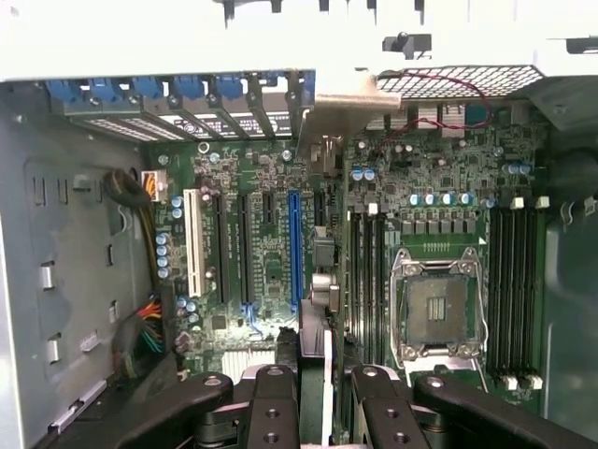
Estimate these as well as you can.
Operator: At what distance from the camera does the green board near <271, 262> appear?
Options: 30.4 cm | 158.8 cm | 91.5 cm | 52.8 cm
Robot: 30.4 cm
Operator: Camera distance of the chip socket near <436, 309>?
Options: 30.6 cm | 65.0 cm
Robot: 30.6 cm
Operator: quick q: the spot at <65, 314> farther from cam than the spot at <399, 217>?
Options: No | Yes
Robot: No
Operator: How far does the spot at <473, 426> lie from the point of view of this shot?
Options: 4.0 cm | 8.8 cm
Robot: 8.8 cm
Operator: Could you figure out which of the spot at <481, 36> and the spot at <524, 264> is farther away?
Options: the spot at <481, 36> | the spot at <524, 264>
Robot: the spot at <524, 264>
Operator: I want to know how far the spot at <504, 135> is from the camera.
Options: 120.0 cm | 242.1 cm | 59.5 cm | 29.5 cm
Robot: 29.5 cm
